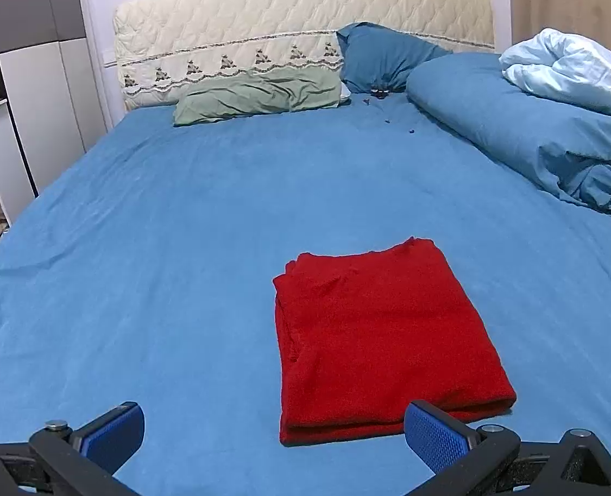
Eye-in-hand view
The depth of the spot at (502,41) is 1.73 metres.
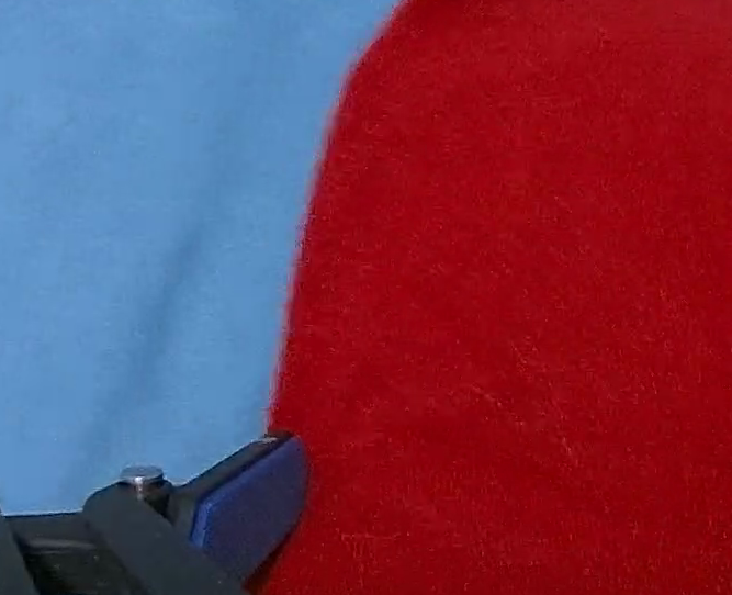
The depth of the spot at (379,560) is 0.13 metres.
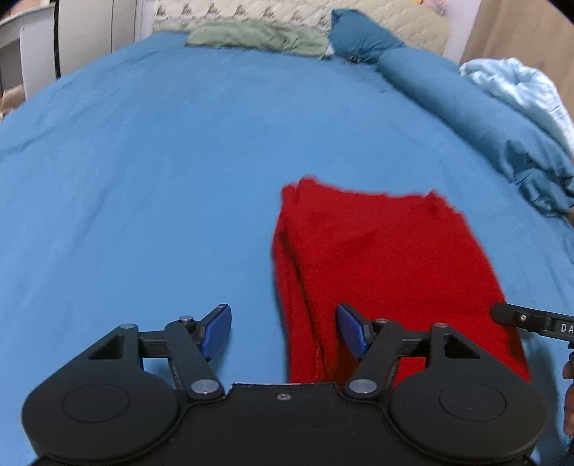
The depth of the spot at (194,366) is 0.07 metres.
